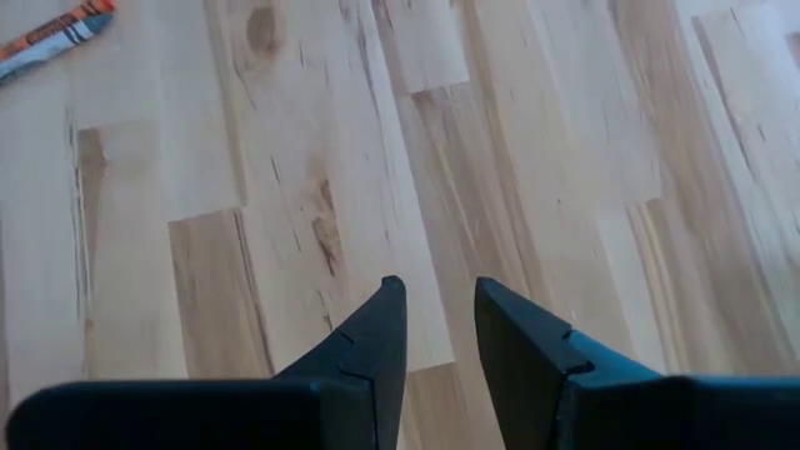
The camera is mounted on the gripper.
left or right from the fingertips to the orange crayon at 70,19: Left.
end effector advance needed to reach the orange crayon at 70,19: 0.16 m.
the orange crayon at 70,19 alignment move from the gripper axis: Left: 0.20 m, up: 0.08 m.
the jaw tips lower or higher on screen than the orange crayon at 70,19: Lower.
